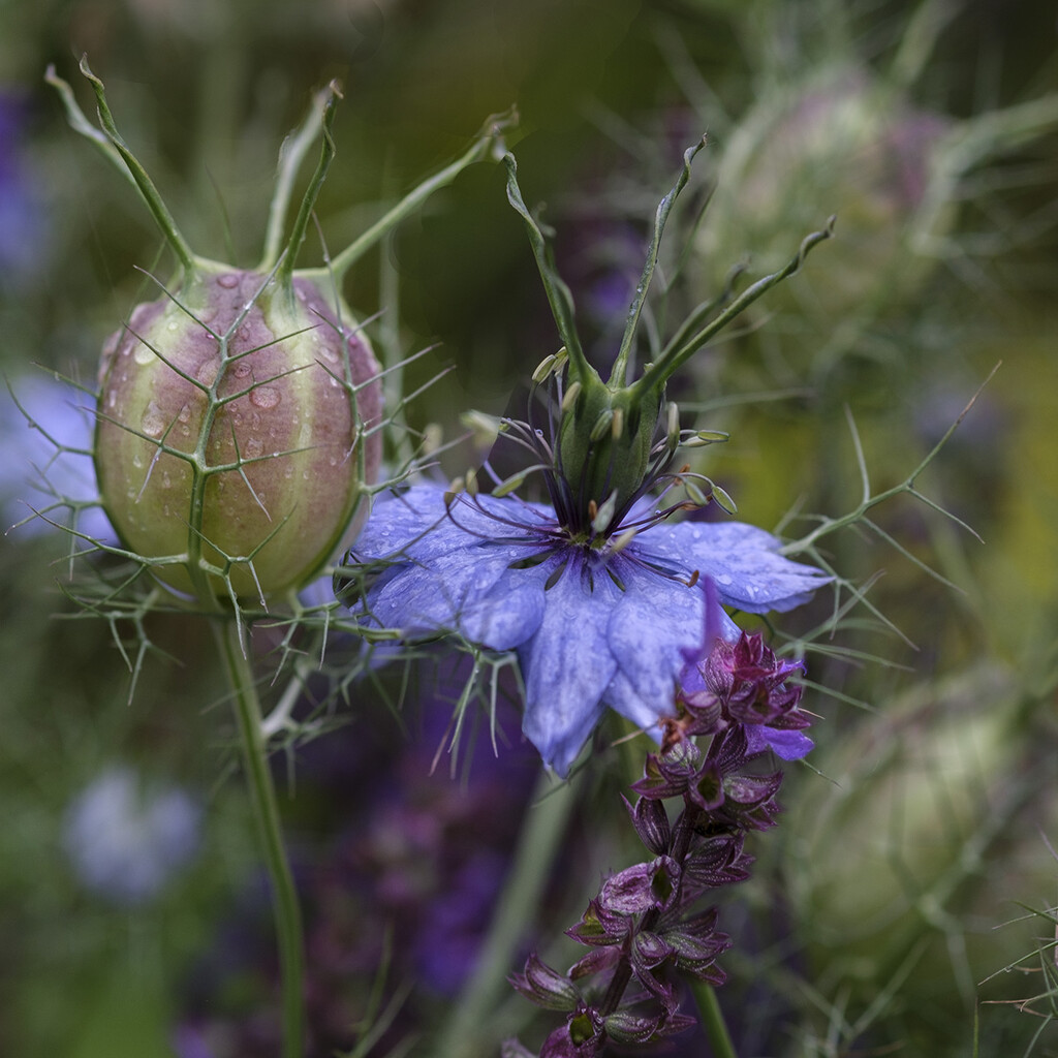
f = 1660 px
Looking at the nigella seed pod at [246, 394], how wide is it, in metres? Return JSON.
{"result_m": 0.024}

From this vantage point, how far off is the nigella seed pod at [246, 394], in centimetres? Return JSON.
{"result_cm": 13.9}

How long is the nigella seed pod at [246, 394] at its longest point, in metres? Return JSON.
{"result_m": 0.045}

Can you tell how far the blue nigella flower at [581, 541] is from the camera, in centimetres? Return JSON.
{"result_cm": 14.5}

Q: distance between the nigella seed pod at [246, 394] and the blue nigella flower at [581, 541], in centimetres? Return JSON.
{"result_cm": 3.2}

